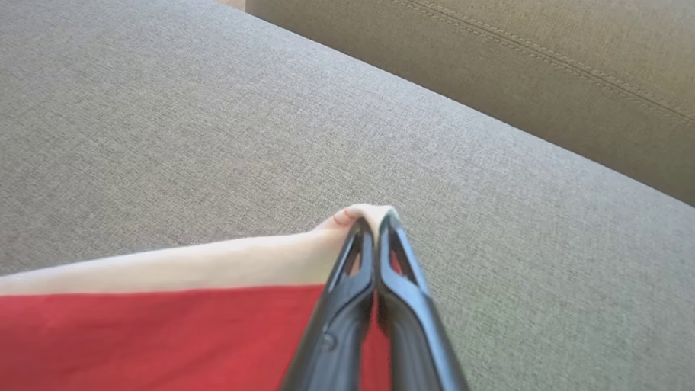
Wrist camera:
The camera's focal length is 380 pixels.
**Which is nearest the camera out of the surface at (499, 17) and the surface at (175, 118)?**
the surface at (175, 118)

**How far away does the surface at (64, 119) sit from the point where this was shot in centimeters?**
24.4 centimeters

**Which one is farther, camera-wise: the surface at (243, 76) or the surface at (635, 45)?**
the surface at (635, 45)

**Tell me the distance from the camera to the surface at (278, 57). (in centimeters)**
26.9 centimeters

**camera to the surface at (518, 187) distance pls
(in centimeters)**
20.7 centimeters

